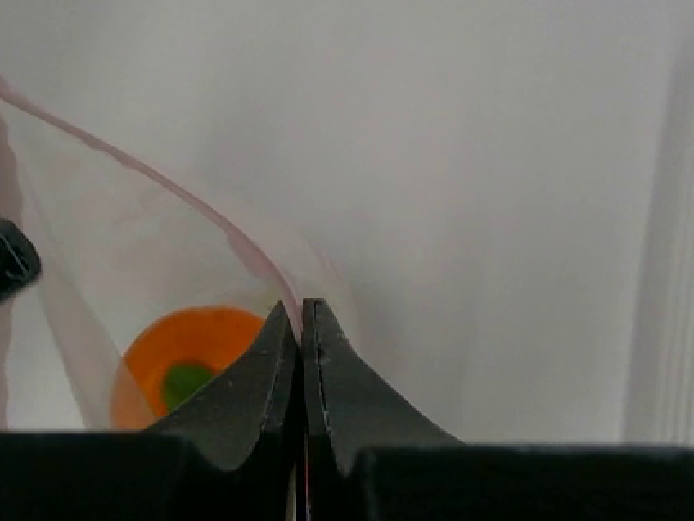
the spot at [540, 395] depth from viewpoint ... 421 millimeters
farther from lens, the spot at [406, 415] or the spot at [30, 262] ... the spot at [30, 262]
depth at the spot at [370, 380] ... 97 millimeters
